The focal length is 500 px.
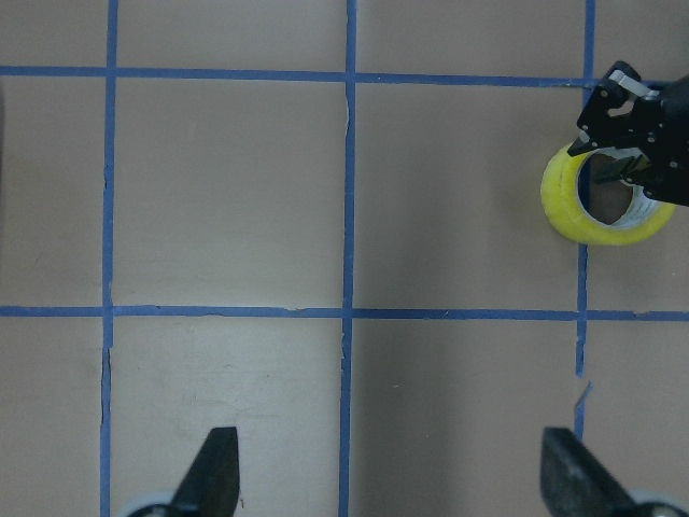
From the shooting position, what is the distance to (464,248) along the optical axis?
0.509 metres

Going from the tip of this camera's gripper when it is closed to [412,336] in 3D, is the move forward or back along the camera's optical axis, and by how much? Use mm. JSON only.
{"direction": "forward", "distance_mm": 348}

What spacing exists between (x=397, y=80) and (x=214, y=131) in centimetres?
19.2

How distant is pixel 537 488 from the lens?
0.513 m

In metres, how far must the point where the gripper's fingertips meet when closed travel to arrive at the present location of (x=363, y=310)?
0.346

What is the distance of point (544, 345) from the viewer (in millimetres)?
512

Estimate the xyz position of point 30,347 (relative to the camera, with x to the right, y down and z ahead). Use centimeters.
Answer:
(-31.5, 8.6, 49.6)

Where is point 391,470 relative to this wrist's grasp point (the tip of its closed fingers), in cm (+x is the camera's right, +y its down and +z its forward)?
(3.2, 15.6, 34.8)

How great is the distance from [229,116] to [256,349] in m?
0.235

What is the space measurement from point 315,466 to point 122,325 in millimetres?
241

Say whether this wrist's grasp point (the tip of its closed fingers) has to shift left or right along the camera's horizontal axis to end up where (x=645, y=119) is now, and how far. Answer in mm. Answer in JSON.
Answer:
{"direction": "right", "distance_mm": 200}

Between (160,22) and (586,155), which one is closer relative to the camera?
(586,155)

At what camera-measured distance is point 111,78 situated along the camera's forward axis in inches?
19.55

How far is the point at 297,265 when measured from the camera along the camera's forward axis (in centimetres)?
50.4

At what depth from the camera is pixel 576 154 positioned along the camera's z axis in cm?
43.4

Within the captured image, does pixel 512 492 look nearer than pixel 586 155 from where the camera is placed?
No

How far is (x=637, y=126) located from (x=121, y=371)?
50.4 cm

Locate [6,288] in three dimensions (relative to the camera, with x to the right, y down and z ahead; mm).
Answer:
(-338, 27, 495)

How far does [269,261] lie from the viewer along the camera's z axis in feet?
1.651

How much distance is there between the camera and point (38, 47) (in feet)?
1.621

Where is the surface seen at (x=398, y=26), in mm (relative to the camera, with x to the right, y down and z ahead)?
(52, -237, 505)

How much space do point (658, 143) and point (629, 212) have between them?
6.56 inches

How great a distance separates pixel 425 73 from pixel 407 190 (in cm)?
11.9

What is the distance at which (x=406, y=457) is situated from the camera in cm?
50.8
